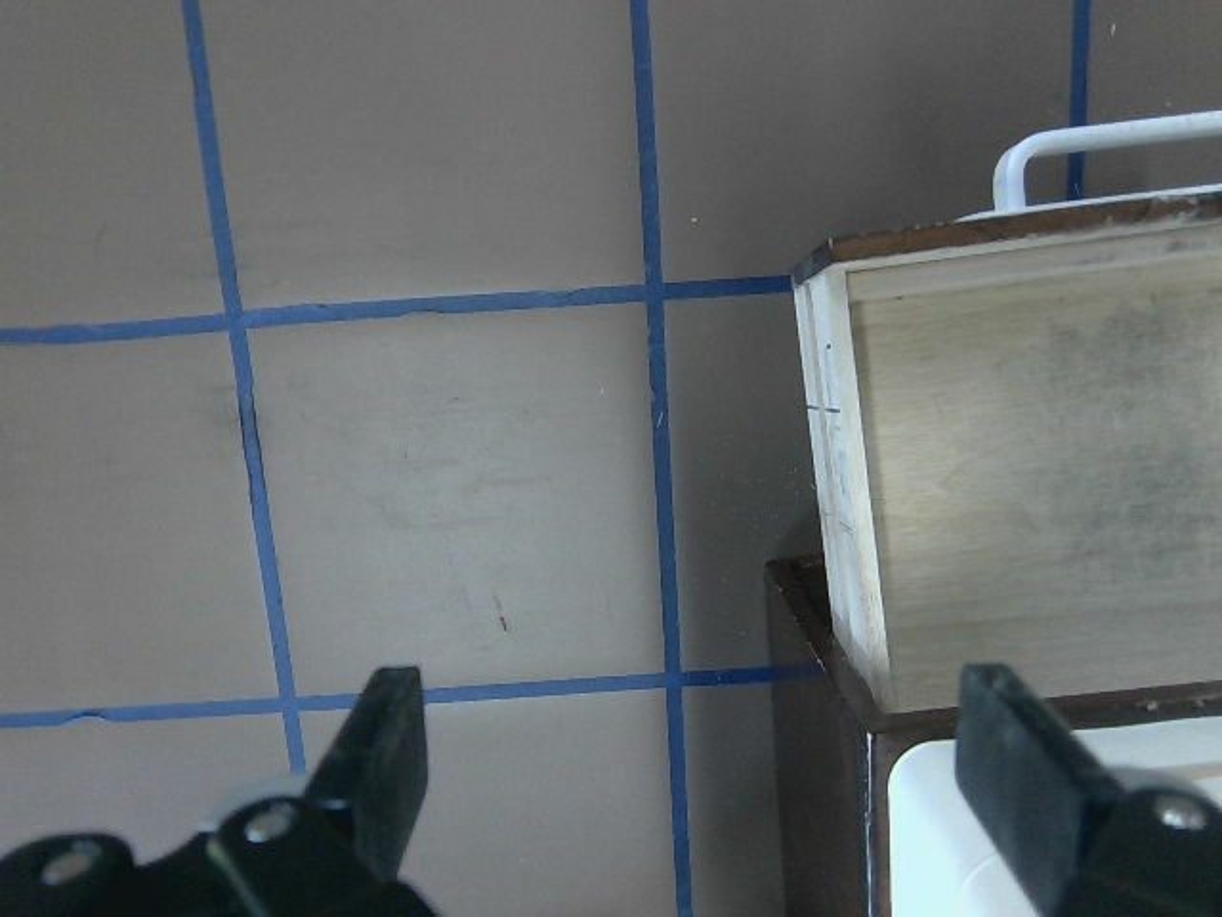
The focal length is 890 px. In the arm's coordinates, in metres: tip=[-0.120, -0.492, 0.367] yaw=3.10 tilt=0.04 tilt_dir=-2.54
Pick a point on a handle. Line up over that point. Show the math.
Handle: pixel (1194, 125)
Where the gripper would land: (640, 407)
Offset right in the image ~ 0.224 m
Offset up in the image ~ 0.131 m
Image right, in the arm's axes = (cos(yaw), sin(yaw)) = (cos(3.10), sin(3.10)) = (-0.999, 0.042)
Image up, in the arm's axes = (-sin(yaw), cos(yaw)) = (-0.042, -0.999)
Move = offset right * image right + offset up * image up = 0.224 * (-0.999, 0.042) + 0.131 * (-0.042, -0.999) = (-0.229, -0.121) m
Goal = tip + move = (-0.120, -0.492) + (-0.229, -0.121) = (-0.349, -0.613) m
Length of the move = sqrt((-0.229)**2 + (-0.121)**2) = 0.259 m
Already lined up (within 0.02 m)? 0.259 >= 0.02, so no
